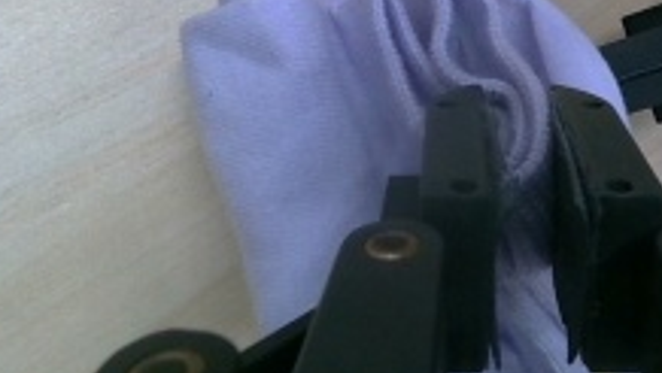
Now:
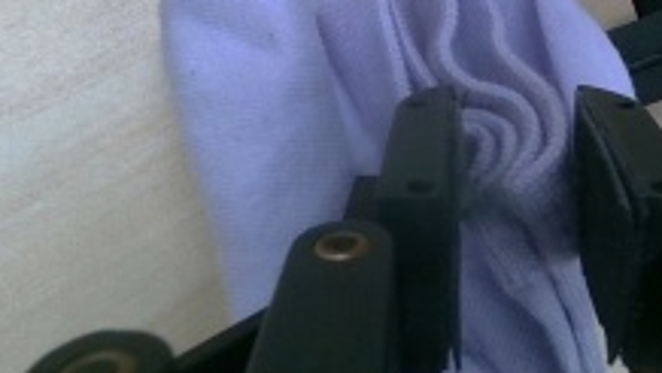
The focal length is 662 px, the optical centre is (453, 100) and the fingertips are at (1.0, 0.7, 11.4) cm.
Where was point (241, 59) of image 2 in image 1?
[251, 76]
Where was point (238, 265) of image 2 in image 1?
[259, 269]
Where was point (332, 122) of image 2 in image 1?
[340, 129]
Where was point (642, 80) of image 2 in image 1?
[629, 90]
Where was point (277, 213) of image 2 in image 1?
[291, 220]
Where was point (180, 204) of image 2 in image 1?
[196, 207]
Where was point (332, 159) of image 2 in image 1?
[342, 165]
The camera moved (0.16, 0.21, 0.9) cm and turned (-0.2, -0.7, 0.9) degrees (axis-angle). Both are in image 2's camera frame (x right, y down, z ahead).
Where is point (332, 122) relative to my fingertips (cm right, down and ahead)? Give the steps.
Match in image 1: (340, 129)
Lens distortion: small
Corrected for the turn = (340, 129) rotated by (0.2, 0.7, -0.9) degrees = (349, 128)
Disparity in x = 349 - 332 = 17 px
Pixels from centre = 349 - 453 = -104 px
Depth = (focal length * move right - pixels from centre * move ahead) / disparity = (662 * 0.16 - (-104) * 0.9) / 17 = (105.92 - (-93.6)) / 17 = 199.52 / 17 = 11.7 cm
Right of the camera = (x - centre x) * depth / focal length = (332 - 453) * 11.7 / 662 = -2.1 cm
Down from the camera = (y - centre y) * depth / focal length = (122 - 100) * 11.7 / 662 = 0.4 cm
From the fingertips = (right, down, depth) - fingertips = (-2.1, 0.4, 11.7) - (1.0, 0.7, 11.4) = (-3.1, -0.3, 0.3) cm
Between the fingers? maybe
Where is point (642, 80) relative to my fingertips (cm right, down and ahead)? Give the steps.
Match in image 1: (629, 90)
Lens distortion: small
Corrected for the turn = (629, 90) rotated by (0.2, 0.7, -0.9) degrees = (638, 85)
Disparity in y = 85 - 80 = 5 px, too small to triangulate
Depth by eye ≈ 11.7 cm
Right of the camera = (x - centre x) * depth / focal length = (642 - 453) * 11.7 / 662 = 3.3 cm
Down from the camera = (y - centre y) * depth / focal length = (80 - 100) * 11.7 / 662 = -0.4 cm
From the fingertips = (right, down, depth) - fingertips = (3.3, -0.4, 11.7) - (1.0, 0.7, 11.4) = (2.3, -1.1, 0.3) cm
Between the fingers? maybe
